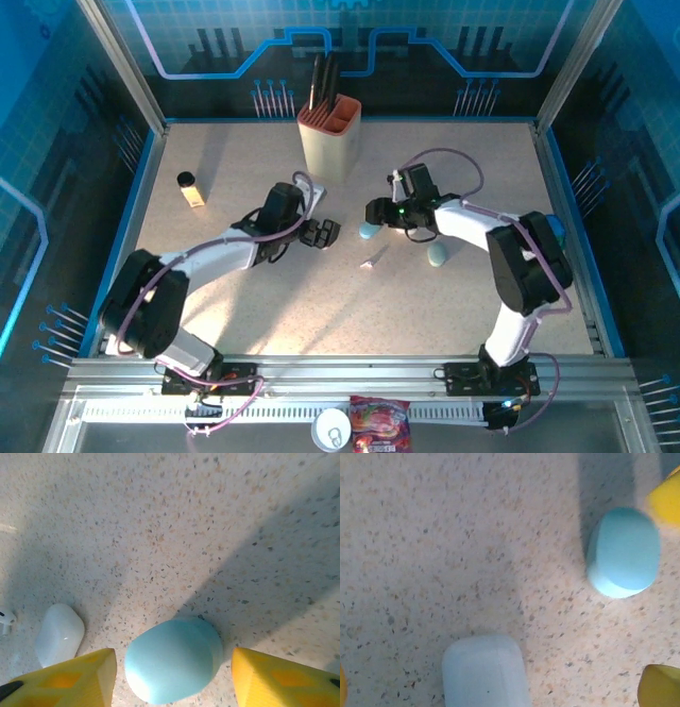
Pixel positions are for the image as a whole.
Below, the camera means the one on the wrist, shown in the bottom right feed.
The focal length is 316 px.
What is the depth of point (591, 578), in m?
0.202
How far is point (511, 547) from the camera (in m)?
0.213
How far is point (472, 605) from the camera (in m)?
0.196
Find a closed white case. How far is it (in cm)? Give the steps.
Location: (487, 693)
Edges: (445, 700), (528, 690)
Size in pixels = √((528 - 445)² + (700 - 690)²) = 84 px
Physical size ≈ 4.4 cm
Depth = focal length × physical size / size in pixels = 316 × 4.4 / 84 = 16.6 cm
